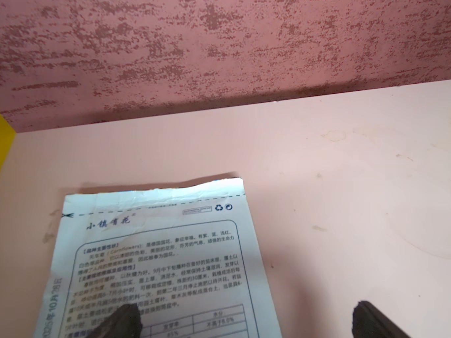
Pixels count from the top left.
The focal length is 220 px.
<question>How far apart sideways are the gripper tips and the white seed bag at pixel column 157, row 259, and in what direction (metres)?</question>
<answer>Close to 0.045 m left.</answer>
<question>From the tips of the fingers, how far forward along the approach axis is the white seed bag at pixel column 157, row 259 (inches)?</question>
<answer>About 0.9 in along the axis.</answer>
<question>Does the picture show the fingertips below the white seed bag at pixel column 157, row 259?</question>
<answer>Yes.</answer>
